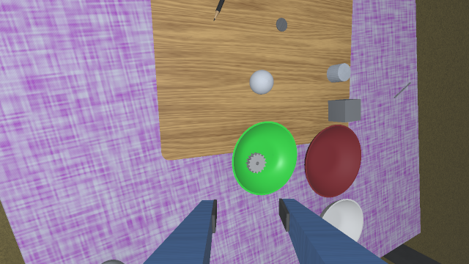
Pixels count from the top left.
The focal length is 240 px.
Of the cap at column 338, row 72 and the gear at column 256, row 163, which is nearer to your fingertips?
[A] the gear
[B] the cap
A
Nearest to the fingers out of the bowl at column 274, row 153 and the block at column 344, row 110?
[A] the bowl
[B] the block
A
Where does the spot at column 80, row 79 sit, left or right, with respect to the gripper?
[A] right
[B] left
B
What's the lateral misalignment of the bowl at column 333, row 160 relative to the jaws?
[A] 0.208m to the right
[B] 0.208m to the left
A
Do the fingers need to come up or go down in the wrist cam's view to aim at the ball at column 261, row 82?
[A] down
[B] up
B
distance left right from fingers to the coin at column 281, row 24?
[A] 0.084m to the left
[B] 0.084m to the right
B
